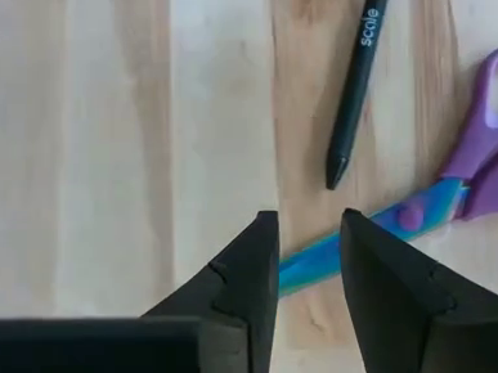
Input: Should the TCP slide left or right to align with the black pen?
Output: right
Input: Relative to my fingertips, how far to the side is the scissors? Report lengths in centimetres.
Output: 7.0 right
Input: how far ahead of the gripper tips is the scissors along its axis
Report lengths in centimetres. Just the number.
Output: 6.0
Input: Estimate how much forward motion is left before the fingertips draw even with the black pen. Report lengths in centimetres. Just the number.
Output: 8.1
